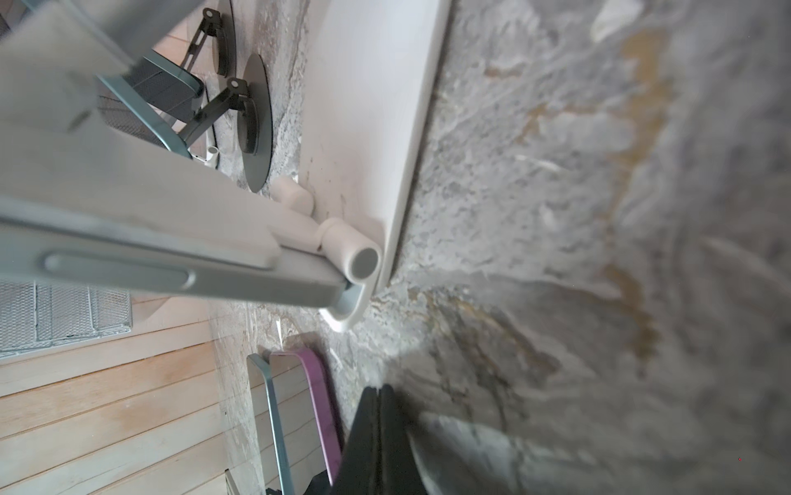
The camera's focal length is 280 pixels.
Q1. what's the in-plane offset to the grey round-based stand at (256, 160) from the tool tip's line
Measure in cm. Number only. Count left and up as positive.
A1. [8.1, 4.8]

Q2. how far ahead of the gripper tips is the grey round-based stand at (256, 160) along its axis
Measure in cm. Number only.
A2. 13.7

